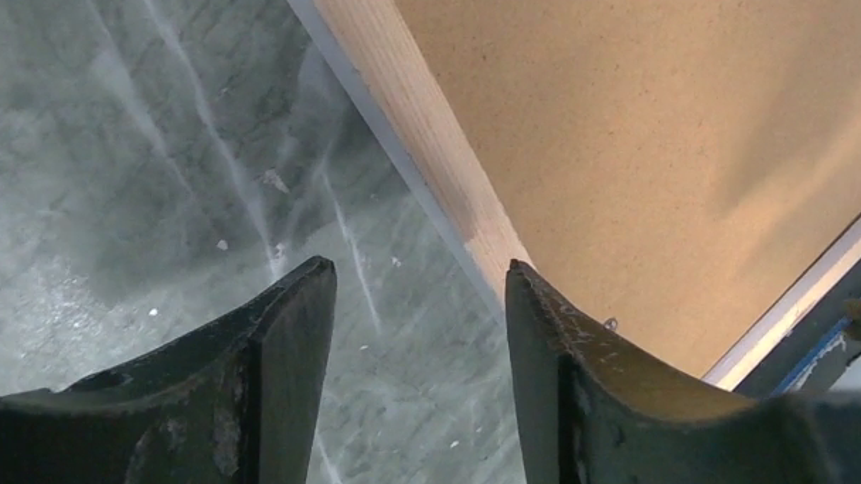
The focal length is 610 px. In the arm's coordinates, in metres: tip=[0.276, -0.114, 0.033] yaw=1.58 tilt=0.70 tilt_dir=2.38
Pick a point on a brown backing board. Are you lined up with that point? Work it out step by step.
Brown backing board: pixel (701, 23)
Going straight down, the gripper lands at: (374, 227)
Offset right in the image ≈ 0.104 m
Offset up in the image ≈ 0.051 m
Image right, in the arm's axes = (cos(yaw), sin(yaw)) = (cos(1.58), sin(1.58)) = (-0.009, 1.000)
Image up, in the arm's axes = (-sin(yaw), cos(yaw)) = (-1.000, -0.009)
Move = offset right × image right + offset up × image up = 0.104 × (-0.009, 1.000) + 0.051 × (-1.000, -0.009) = (-0.052, 0.104) m
Target = tip + move = (0.276, -0.114) + (-0.052, 0.104) = (0.224, -0.010) m
Distance to move = √((-0.052)² + 0.104²) = 0.116 m
Lined up (within 0.02 m)? 0.116 ≥ 0.02, so no
